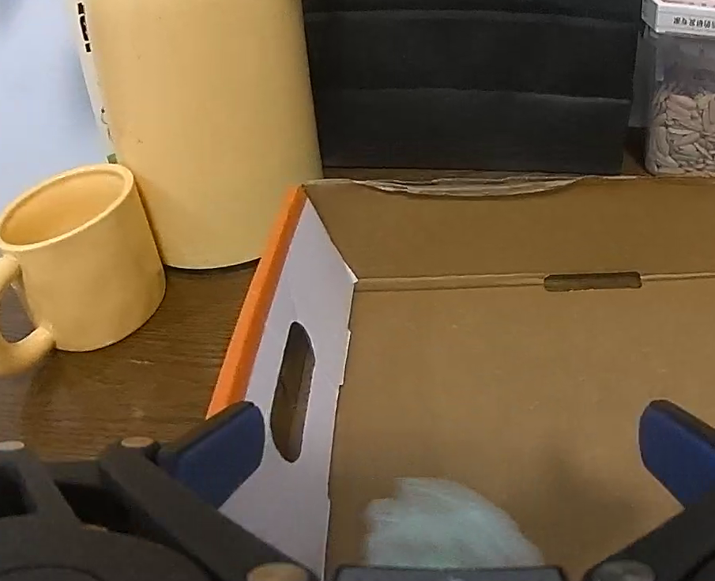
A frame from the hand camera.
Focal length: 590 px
When you look at this photo, can you tell me which of the two, the spot at pixel (41, 473) or the spot at pixel (712, 129), is positioned farther away from the camera that took it?
Answer:
spot at pixel (712, 129)
How far from the camera would you say the spot at pixel (359, 22) is? (in inches)
Answer:
16.1
what depth is the spot at pixel (468, 189) at
(in inches)
Answer:
11.6
